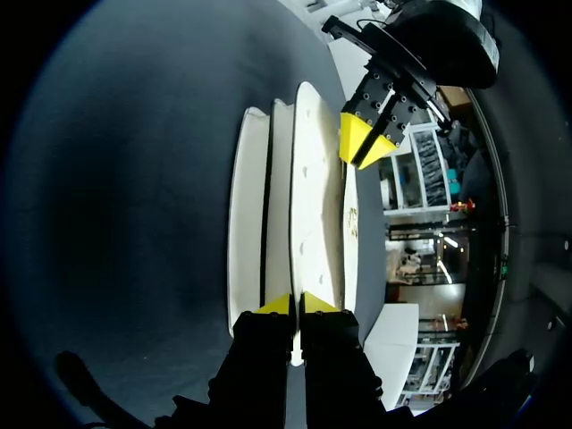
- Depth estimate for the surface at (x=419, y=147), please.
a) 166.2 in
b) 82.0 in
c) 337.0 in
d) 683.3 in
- b
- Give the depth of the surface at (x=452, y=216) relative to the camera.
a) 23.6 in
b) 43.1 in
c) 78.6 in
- c
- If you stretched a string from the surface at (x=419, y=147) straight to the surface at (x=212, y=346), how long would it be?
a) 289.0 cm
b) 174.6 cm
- a
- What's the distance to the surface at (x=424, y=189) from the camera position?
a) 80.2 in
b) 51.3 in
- a
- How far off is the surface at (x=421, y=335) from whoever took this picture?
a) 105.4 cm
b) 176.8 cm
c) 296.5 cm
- b
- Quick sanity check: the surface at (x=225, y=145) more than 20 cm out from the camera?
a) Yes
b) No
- b
